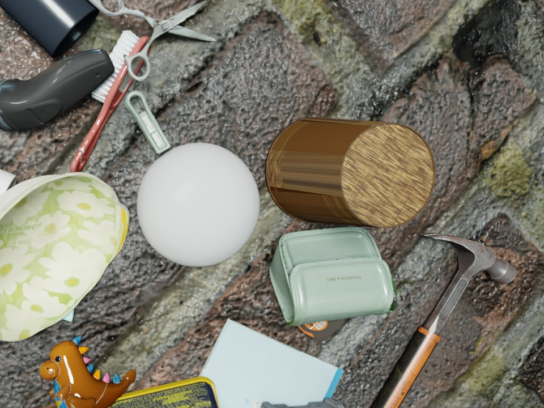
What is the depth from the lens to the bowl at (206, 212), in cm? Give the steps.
Edge pixels: (198, 142), (198, 267)
Actual size parallel to the image plane ≈ 14.5 cm
Size in pixels = 267 − 142 = 125 px
Focal length ≈ 520 px
Depth = focal length × actual size / size in pixels = 520 × 14.5 / 125 = 60.3 cm
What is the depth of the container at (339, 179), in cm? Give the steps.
Edge pixels: (265, 167), (435, 177)
Actual size parallel to the image plane ≈ 18.6 cm
Size in pixels = √((435 − 265)² + (177 − 167)²) = 170 px
Depth = focal length × actual size / size in pixels = 520 × 18.6 / 170 = 56.9 cm
